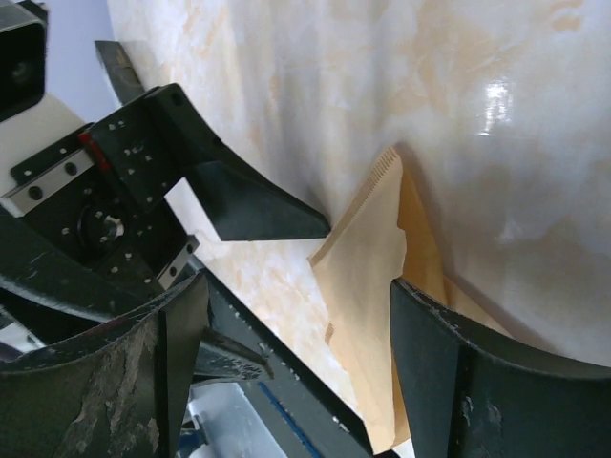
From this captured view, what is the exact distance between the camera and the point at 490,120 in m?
0.121

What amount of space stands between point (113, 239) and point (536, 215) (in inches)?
7.44

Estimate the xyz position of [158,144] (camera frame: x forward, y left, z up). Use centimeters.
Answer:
(20.6, 8.1, 4.8)

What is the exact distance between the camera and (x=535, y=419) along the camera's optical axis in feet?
0.185

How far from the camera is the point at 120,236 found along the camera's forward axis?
19.9 centimetres

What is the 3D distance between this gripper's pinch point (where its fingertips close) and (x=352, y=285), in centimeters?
6.2

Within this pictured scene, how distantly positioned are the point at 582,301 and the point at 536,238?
0.022 meters

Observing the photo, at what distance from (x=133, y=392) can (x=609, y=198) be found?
128mm

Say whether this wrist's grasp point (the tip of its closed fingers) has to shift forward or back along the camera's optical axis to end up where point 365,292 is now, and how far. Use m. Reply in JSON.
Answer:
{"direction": "forward", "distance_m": 0.045}

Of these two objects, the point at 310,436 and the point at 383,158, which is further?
the point at 310,436

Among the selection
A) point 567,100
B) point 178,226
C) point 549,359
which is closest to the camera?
point 549,359

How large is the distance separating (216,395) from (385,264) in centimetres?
54.1

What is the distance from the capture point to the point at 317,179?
0.218 m

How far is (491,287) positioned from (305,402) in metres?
0.222

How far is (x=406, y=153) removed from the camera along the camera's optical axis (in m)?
0.154

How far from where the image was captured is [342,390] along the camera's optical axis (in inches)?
9.99

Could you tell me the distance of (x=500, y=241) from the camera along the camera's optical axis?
128 mm

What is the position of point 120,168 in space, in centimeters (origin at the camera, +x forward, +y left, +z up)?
(18.5, 9.2, 3.2)

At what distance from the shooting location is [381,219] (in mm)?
167

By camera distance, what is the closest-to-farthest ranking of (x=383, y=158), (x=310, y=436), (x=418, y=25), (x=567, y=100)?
(x=567, y=100)
(x=418, y=25)
(x=383, y=158)
(x=310, y=436)

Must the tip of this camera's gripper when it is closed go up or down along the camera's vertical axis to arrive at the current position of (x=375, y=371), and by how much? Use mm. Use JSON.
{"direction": "down", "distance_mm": 55}

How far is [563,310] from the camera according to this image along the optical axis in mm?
115

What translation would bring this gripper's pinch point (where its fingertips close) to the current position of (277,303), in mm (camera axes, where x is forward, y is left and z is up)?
(167, 20, -40)

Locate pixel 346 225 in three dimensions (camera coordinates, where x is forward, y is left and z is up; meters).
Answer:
(0.198, -0.021, 0.003)

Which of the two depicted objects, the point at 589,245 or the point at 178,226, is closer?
the point at 589,245

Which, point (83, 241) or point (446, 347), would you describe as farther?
point (83, 241)

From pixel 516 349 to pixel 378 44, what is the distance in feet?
0.419
